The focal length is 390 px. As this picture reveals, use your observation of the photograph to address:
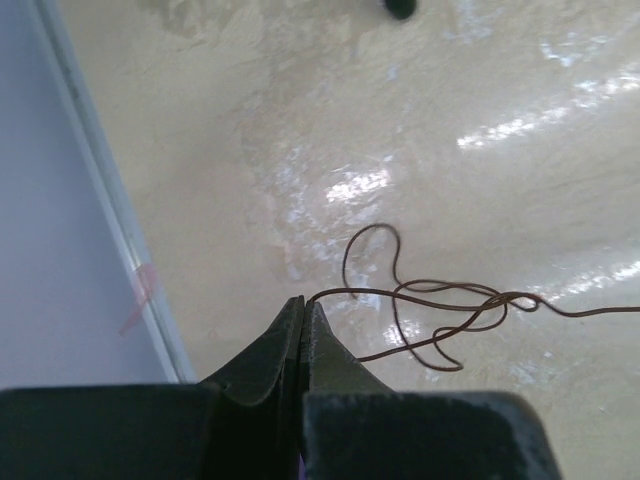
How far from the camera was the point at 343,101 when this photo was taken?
0.248m

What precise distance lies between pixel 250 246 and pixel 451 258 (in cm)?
13.6

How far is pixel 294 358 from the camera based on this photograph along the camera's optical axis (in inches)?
3.54

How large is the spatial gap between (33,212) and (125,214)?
6.4 cm

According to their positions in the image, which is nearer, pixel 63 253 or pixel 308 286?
pixel 308 286

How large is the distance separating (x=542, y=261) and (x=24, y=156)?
14.85 inches

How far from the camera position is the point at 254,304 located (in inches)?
11.06

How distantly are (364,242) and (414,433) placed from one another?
0.225 metres

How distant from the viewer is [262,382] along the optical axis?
7.5 centimetres

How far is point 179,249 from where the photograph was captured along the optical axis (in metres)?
0.292

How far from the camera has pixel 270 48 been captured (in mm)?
257

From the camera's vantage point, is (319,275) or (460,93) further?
(319,275)

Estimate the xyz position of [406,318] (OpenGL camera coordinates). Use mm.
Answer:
(52, -49, -253)

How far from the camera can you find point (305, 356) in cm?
9.0

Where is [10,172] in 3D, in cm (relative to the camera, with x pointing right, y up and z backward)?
(-23.4, 5.2, -28.6)

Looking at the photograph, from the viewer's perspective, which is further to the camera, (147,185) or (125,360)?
(125,360)

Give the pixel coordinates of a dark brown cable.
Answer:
[505, 298]

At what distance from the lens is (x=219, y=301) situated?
28.8 centimetres
